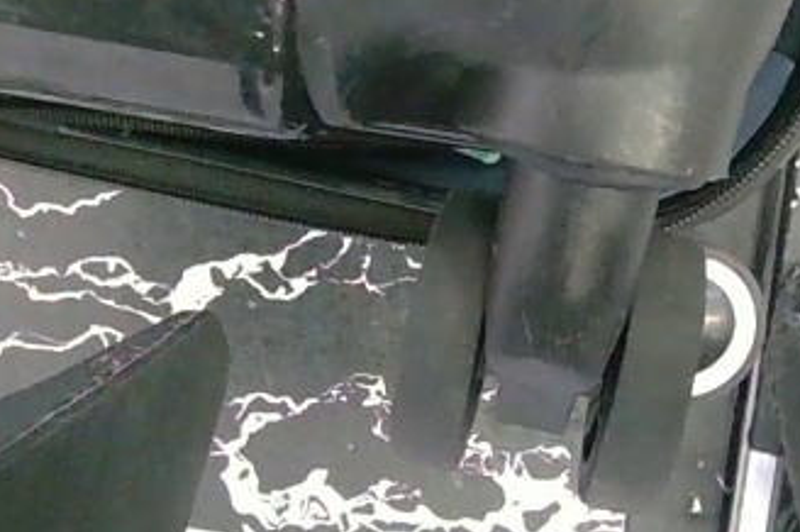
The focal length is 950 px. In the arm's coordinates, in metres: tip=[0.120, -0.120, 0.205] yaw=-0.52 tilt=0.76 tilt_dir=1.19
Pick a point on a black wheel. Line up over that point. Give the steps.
Black wheel: at (642, 379)
Where the gripper would land: (505, 319)
Gap right in the image: about 0.023 m
Gap up in the image: about -0.011 m
Image right, in the arm's axes = (cos(yaw), sin(yaw)) = (cos(-0.52), sin(-0.52)) = (0.868, -0.497)
Image up, in the arm's axes = (-sin(yaw), cos(yaw)) = (0.497, 0.868)
Move = gap right * image right + gap up * image up = 0.023 * (0.868, -0.497) + (-0.011) * (0.497, 0.868) = (0.014, -0.021) m
New position = tip + move = (0.120, -0.120) + (0.014, -0.021) = (0.134, -0.141) m
Distance to move = sqrt(0.014^2 + (-0.021)^2) = 0.025 m
Lined up before moving (within 0.02 m)? 0.025 >= 0.02, so no
